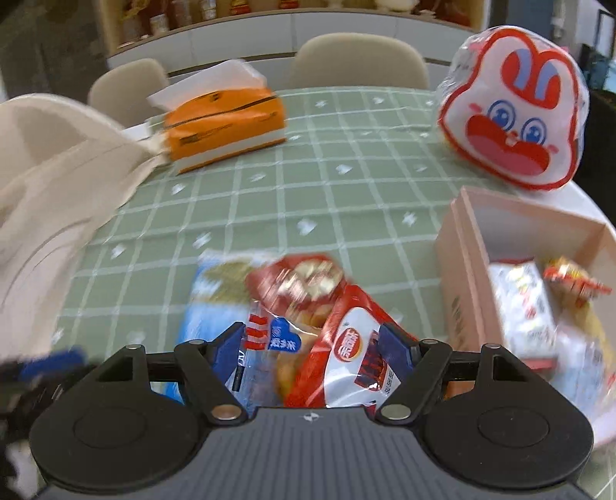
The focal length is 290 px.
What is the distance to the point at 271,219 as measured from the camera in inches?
10.63

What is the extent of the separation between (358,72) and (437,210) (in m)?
0.579

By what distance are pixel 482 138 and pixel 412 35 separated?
0.989 metres

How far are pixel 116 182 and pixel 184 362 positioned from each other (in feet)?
1.249

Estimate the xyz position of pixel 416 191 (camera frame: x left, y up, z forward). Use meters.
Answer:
(-0.114, 0.074, 0.294)

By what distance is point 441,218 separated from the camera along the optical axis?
26.6 centimetres

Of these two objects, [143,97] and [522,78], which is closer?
[522,78]

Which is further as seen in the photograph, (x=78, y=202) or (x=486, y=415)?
(x=78, y=202)

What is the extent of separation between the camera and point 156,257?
243 mm

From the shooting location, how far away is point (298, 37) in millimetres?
880

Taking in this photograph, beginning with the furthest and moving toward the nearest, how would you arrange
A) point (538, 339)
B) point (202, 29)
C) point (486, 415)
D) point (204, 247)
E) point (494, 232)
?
point (202, 29) → point (204, 247) → point (494, 232) → point (538, 339) → point (486, 415)

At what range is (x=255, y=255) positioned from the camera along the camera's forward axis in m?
0.236

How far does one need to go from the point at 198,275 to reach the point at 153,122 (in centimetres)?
37.8

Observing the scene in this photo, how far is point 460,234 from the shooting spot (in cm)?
18.6

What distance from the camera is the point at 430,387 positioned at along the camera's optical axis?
0.065 meters

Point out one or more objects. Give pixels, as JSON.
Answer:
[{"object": "snack packets", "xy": [308, 327]}]

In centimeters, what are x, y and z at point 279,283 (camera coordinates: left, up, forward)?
(2.1, -1.5, 18.5)

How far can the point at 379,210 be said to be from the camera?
0.273 metres
